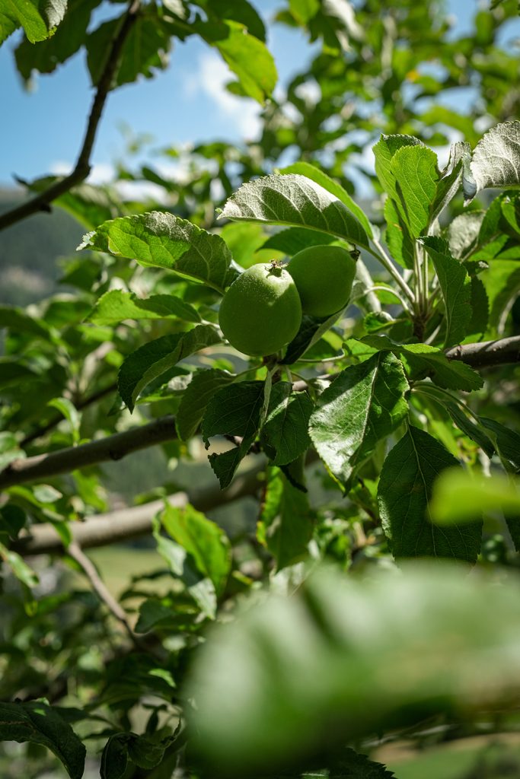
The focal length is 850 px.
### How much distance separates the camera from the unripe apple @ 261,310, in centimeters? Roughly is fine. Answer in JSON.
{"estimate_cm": 37}

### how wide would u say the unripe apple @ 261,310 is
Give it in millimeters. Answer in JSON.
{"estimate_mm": 42}

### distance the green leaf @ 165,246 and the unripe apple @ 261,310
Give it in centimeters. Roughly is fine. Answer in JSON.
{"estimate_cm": 6}

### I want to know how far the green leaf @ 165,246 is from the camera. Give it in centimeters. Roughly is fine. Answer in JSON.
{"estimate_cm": 39}

